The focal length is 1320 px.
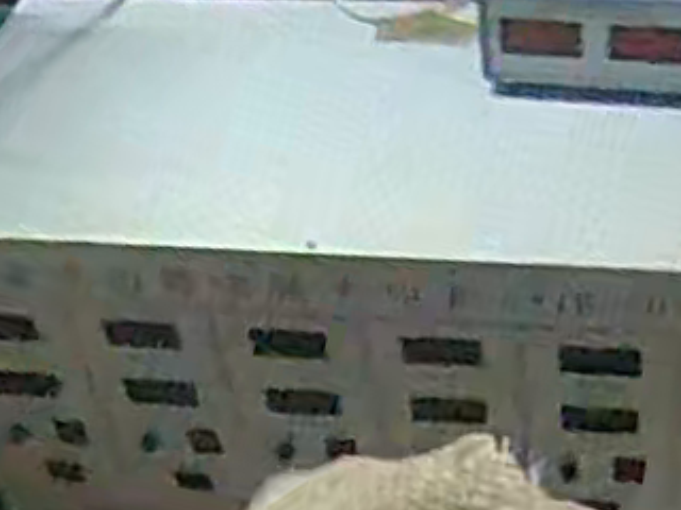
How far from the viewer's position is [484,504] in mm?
223

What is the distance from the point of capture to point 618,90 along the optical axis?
3.399 ft

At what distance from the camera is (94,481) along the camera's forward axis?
3.931 ft

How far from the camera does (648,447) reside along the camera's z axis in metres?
1.047

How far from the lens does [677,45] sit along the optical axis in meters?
1.002

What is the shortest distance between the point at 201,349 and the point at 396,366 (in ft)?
0.540

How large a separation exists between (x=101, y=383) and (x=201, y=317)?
0.123 metres

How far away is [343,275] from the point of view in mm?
1022

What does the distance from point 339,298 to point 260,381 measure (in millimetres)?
116

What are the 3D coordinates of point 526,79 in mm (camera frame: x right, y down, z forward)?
(150, -142, 1052)

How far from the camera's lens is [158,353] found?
1114 millimetres

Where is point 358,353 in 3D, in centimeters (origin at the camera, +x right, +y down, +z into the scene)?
(1.6, 8.1, 107.7)

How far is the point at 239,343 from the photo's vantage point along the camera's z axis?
108.9 centimetres

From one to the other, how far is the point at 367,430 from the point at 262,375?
9.9cm

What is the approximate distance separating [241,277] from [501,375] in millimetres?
220

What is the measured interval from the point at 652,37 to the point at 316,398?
0.406 meters

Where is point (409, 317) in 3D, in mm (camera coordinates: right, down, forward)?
(55, 50, 1044)

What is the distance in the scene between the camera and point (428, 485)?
222mm
